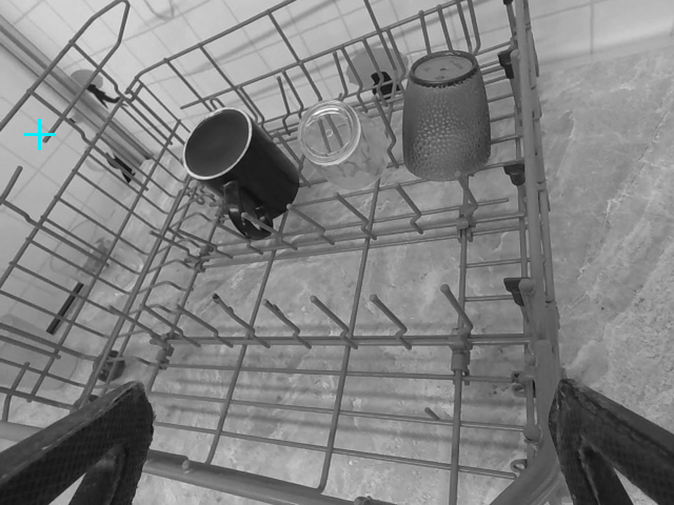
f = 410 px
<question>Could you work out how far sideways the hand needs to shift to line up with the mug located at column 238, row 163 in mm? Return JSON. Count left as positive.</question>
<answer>{"left_mm": 99}</answer>
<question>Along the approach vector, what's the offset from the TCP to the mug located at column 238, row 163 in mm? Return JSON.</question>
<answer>{"answer_mm": 299}</answer>
